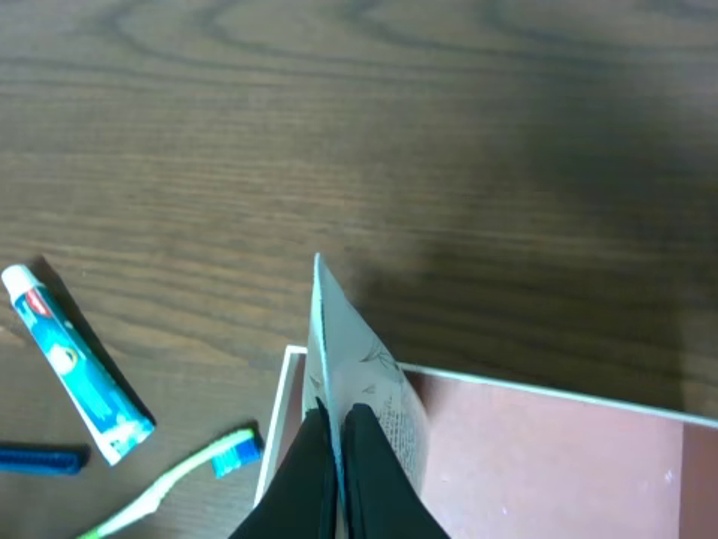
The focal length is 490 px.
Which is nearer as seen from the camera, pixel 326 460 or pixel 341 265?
pixel 326 460

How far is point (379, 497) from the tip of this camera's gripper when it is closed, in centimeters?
3.5

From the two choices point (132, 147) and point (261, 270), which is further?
point (132, 147)

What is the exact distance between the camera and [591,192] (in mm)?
290

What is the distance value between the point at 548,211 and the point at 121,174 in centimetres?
28.8

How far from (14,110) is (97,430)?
0.263 meters

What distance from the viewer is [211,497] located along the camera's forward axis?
0.280 m

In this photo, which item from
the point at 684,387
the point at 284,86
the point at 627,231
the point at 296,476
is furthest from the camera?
the point at 284,86

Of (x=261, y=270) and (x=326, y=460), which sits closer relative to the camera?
(x=326, y=460)

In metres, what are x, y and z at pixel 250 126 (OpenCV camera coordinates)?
(-0.075, -0.099, 0.333)

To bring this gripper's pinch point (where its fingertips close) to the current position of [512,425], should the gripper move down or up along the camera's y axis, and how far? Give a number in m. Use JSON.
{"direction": "down", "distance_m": 0.050}

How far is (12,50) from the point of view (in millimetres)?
382

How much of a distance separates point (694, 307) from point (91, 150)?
40.2 centimetres

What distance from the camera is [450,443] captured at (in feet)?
0.880

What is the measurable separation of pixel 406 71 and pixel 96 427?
0.985 feet

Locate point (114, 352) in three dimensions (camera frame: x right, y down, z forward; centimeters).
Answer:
(-16.0, 5.4, 31.0)

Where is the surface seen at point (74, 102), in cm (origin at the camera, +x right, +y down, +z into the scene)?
(-21.9, -12.8, 36.0)

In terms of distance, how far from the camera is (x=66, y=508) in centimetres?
29.1

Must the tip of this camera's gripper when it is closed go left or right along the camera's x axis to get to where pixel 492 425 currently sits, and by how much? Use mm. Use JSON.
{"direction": "right", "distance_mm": 77}

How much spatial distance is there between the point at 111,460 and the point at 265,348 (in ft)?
0.376

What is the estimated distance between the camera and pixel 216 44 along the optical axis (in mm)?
353

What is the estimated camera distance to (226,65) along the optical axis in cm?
34.7

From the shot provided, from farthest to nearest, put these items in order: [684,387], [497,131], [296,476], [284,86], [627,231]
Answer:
[284,86], [497,131], [627,231], [684,387], [296,476]

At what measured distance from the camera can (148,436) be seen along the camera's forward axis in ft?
0.964

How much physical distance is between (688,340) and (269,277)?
9.39 inches

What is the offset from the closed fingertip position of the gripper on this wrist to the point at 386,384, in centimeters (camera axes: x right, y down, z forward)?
(1.1, -0.5, 2.9)

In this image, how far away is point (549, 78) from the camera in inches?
12.20
